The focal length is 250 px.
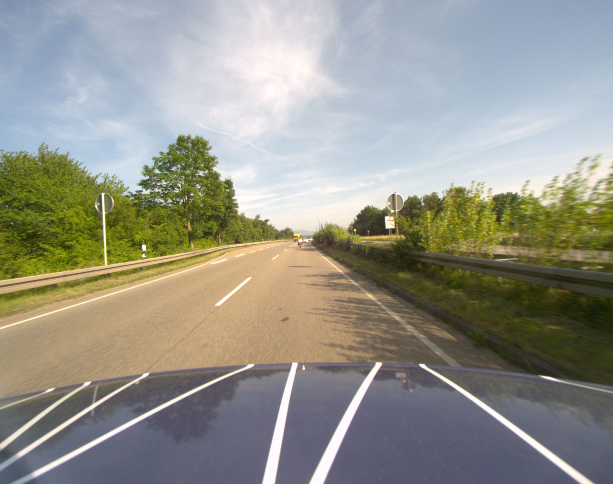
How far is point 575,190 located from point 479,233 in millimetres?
2227

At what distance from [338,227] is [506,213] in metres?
24.0

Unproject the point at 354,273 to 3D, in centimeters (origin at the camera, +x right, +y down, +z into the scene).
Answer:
(200, 134, 1062)

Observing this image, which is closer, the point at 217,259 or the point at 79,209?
the point at 79,209

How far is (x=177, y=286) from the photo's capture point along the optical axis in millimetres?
8716

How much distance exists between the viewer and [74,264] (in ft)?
33.5

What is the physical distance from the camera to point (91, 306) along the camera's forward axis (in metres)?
6.34

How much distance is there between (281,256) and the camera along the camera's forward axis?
20596mm

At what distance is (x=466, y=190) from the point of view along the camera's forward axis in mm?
72882

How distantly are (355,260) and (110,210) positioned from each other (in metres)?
11.1

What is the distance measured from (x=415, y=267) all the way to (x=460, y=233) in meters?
1.93

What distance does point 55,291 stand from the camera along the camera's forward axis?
7033mm

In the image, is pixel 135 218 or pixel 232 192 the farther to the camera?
pixel 232 192

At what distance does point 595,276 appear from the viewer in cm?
349

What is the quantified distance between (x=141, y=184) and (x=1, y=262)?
13520 mm

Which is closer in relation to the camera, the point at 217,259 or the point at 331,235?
the point at 217,259

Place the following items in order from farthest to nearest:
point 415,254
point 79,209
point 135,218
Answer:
point 135,218 > point 79,209 > point 415,254

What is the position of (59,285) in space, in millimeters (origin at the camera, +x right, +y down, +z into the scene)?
(-6968, 1234, 6669)

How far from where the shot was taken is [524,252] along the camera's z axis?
4.23 m

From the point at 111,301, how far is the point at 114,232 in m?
12.0

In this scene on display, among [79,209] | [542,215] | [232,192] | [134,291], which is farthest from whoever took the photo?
[232,192]

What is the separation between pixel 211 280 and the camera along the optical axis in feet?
32.9

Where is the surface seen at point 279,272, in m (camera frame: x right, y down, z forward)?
(-1.35, 1.45, 11.89)
